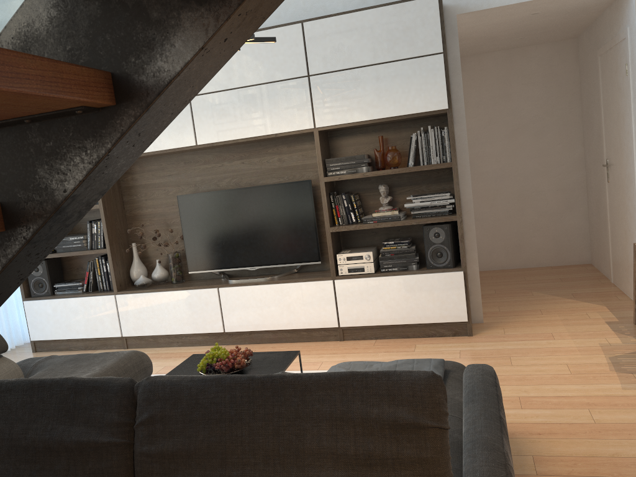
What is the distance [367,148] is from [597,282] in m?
2.65

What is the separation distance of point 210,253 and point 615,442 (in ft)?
11.0

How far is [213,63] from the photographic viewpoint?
866 mm

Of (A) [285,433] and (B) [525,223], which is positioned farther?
(B) [525,223]

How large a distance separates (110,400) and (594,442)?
224 centimetres

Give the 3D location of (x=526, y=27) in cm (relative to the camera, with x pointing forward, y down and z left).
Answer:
(491, -188, -186)

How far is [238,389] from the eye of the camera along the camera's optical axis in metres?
1.10

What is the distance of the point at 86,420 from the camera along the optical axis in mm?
1174

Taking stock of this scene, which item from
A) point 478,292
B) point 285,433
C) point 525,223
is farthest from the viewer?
point 525,223

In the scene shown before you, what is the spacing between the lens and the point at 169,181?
16.2ft

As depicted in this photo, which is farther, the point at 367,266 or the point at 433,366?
the point at 367,266

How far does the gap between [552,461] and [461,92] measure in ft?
9.07

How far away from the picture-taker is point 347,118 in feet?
13.5

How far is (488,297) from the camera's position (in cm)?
519

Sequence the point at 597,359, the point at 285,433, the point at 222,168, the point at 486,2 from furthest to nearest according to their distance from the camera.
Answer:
1. the point at 222,168
2. the point at 486,2
3. the point at 597,359
4. the point at 285,433

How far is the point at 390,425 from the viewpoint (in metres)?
0.99

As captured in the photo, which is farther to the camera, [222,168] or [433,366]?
[222,168]

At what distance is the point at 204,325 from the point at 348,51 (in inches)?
99.0

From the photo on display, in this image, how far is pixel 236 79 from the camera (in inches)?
169

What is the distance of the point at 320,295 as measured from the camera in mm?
4386

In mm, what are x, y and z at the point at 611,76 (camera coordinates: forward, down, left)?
(4582, -1346, -2441)

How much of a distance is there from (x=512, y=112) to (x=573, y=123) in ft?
2.08

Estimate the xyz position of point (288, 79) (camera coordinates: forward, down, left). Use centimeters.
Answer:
(421, -121, 23)
